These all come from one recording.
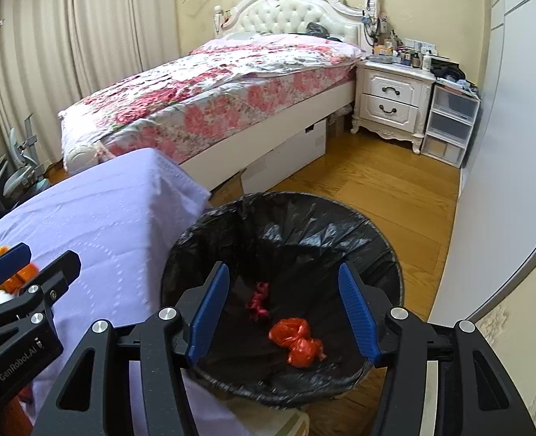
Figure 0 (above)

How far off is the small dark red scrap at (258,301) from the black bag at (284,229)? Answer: roughly 11.5 cm
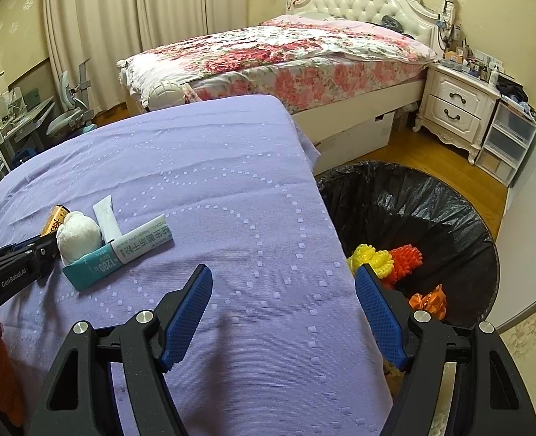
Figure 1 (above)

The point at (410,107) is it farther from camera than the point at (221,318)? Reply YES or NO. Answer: YES
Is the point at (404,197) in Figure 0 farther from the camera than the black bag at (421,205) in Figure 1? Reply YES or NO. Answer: YES
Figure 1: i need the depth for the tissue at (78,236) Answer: roughly 13.8 cm
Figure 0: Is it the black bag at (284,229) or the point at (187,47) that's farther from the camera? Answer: the point at (187,47)
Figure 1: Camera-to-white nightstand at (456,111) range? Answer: roughly 110.1 cm
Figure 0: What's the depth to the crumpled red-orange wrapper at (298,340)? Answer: roughly 29.1 cm
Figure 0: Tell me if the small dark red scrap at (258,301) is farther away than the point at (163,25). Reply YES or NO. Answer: NO
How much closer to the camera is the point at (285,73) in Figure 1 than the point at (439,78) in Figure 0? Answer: 36.4 cm
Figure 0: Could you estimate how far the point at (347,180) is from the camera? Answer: roughly 126.2 cm
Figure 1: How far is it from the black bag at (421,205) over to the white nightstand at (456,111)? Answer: roughly 144.0 cm
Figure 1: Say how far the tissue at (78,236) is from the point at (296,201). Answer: roughly 17.1 cm
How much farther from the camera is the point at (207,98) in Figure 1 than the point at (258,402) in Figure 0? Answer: 40.7 cm
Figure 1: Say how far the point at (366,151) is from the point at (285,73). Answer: roughly 81.3 cm
